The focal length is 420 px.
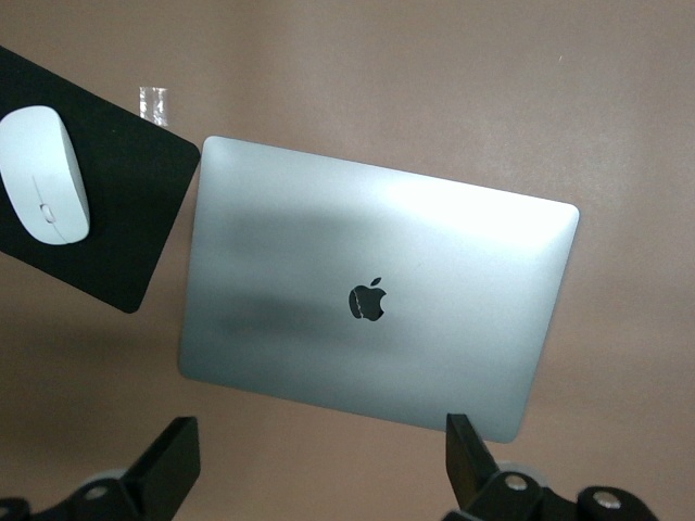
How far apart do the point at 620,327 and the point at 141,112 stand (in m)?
0.436

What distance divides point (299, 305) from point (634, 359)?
28.8cm

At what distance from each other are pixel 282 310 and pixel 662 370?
0.327 meters

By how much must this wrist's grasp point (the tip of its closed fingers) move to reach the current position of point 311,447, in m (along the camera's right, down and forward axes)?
(-0.026, 0.106, 0.223)

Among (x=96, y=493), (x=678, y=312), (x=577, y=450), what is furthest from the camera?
(x=577, y=450)

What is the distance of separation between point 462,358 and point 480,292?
0.059m

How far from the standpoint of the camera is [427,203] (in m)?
0.335

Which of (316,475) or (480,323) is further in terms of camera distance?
(316,475)

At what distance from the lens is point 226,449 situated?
39.3 centimetres

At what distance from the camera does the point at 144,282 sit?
36.9 cm

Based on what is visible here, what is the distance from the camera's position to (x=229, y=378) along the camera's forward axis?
0.371 meters

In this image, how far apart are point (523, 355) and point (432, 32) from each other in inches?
10.60

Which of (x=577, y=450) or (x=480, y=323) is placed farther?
(x=577, y=450)

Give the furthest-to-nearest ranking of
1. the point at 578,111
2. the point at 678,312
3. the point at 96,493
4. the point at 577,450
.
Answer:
1. the point at 577,450
2. the point at 678,312
3. the point at 578,111
4. the point at 96,493

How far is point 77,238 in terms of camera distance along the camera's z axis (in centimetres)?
35.2

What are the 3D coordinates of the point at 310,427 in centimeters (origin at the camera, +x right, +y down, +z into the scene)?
(-3.7, 14.8, 38.3)

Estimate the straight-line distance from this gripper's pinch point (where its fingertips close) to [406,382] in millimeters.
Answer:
209

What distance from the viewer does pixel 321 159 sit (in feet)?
1.094

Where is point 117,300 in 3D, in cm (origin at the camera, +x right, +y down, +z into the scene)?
(-20.8, 3.1, 37.3)

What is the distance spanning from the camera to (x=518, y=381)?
0.356m

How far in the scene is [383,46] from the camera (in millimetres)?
323

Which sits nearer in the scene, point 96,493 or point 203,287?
point 96,493

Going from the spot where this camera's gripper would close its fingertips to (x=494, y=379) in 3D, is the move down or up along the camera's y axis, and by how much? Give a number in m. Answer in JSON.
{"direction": "down", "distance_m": 0.035}

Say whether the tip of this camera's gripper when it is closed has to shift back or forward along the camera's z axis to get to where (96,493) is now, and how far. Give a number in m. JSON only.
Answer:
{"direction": "back", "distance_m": 0.062}

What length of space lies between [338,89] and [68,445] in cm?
41.4

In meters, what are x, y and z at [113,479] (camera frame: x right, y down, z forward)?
(-0.062, 0.056, 0.109)

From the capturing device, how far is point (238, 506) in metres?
0.402
